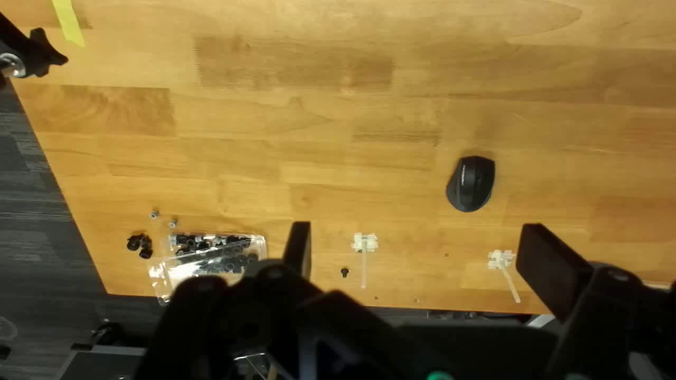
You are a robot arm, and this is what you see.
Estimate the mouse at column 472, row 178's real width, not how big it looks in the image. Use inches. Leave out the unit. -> 2.5
